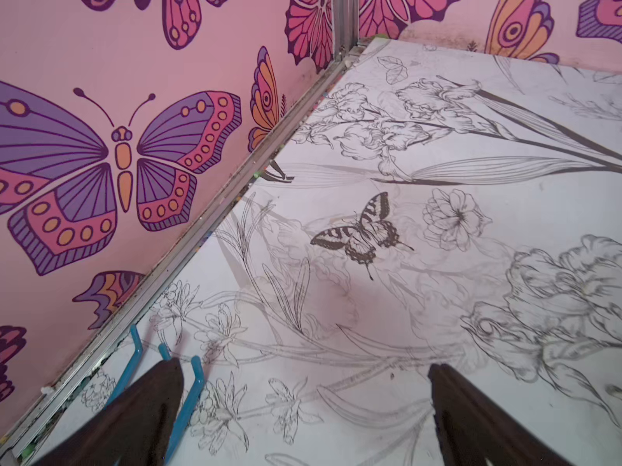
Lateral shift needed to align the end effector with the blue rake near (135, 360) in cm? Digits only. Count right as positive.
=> -14.4
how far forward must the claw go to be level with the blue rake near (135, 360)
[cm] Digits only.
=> 8.8
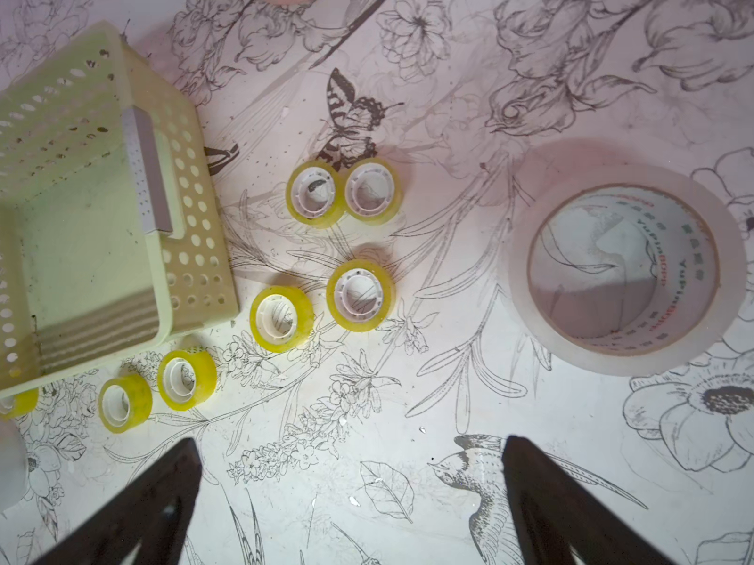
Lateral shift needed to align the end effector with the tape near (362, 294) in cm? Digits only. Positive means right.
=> 0.6
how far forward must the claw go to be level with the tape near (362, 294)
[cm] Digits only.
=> 15.0
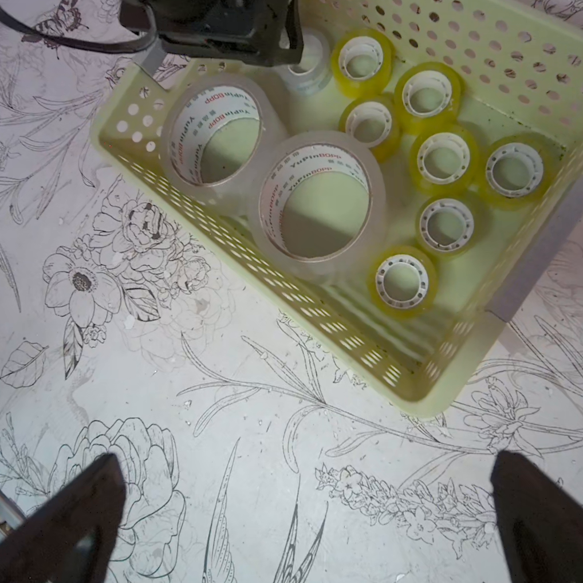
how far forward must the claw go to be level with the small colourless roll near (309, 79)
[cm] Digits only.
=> 29.7
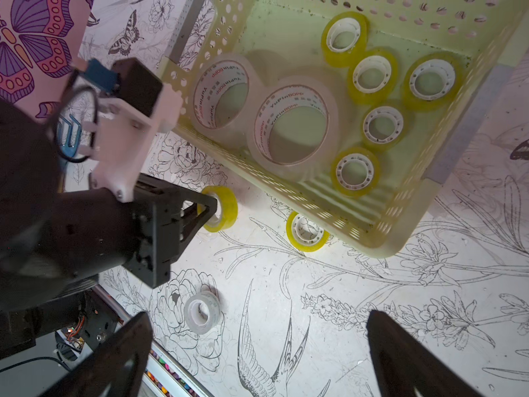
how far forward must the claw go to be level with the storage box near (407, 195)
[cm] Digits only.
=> 9.5
